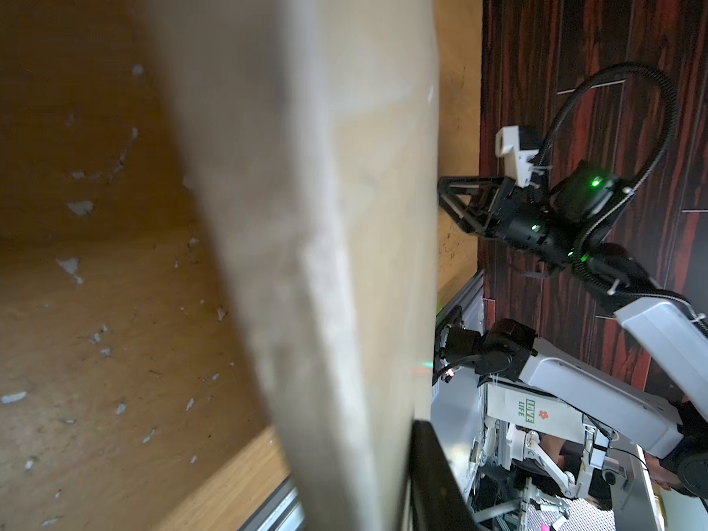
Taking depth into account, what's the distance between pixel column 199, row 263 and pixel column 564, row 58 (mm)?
about 736 mm
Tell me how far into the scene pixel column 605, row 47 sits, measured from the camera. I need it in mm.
about 513 mm
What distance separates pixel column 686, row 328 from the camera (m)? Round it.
about 0.31 m
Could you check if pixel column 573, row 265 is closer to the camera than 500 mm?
yes
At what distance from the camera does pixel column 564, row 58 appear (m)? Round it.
about 0.56 m
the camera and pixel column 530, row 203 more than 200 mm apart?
yes
